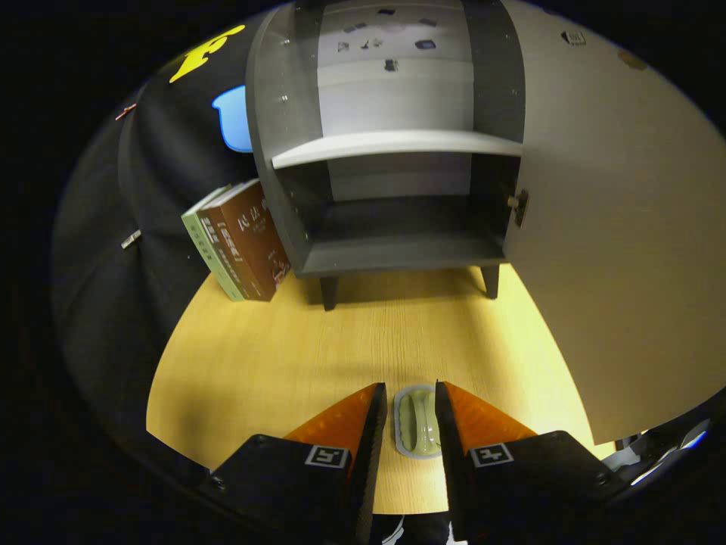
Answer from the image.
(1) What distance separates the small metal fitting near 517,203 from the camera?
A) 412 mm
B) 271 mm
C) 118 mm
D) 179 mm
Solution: B)
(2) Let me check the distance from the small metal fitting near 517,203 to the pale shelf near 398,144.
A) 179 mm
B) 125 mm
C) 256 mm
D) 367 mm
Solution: A)
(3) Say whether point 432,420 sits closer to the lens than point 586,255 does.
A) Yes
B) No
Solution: B)
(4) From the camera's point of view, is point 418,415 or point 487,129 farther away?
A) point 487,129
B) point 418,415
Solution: A)
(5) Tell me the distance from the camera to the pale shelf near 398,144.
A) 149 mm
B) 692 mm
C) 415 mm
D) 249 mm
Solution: D)
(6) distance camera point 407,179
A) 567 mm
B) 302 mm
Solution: A)
